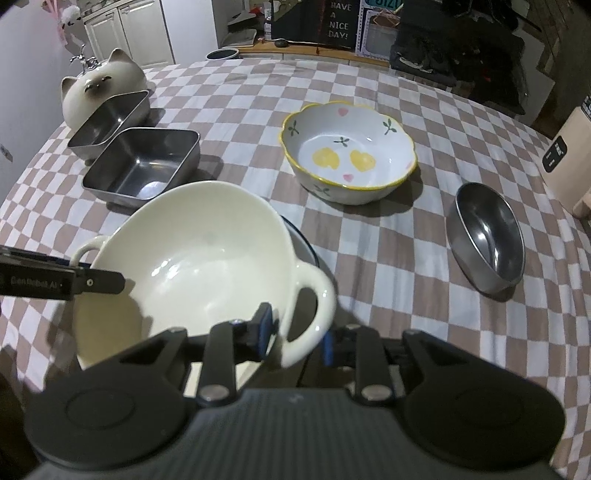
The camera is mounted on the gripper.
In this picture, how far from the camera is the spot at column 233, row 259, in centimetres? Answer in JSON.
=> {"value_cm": 20.1}
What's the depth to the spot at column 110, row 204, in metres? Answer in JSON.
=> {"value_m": 0.286}
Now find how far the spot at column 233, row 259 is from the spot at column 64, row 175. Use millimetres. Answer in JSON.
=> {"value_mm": 373}
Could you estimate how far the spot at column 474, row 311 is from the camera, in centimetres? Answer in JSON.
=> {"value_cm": 22.9}
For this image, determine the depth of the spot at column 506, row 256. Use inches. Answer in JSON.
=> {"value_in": 9.6}
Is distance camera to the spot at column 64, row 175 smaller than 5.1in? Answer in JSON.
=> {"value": false}
